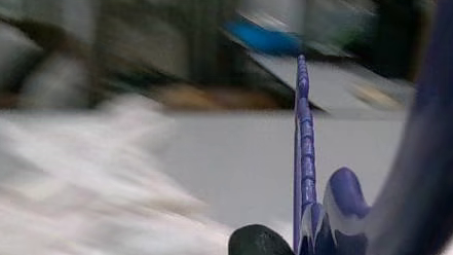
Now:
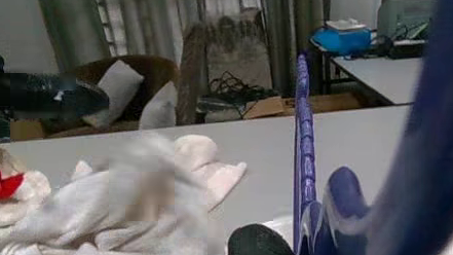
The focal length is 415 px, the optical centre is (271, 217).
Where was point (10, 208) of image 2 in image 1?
out of view
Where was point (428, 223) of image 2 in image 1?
on the gripper
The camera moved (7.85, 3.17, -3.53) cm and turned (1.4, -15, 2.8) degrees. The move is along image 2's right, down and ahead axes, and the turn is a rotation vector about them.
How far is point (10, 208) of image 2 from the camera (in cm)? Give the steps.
Match in image 1: out of view, so can't triangulate
Depth by eye ~ 49.2 cm
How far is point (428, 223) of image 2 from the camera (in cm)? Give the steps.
Match in image 1: it moves with the camera, so can't triangulate
Depth by eye ~ 5.5 cm
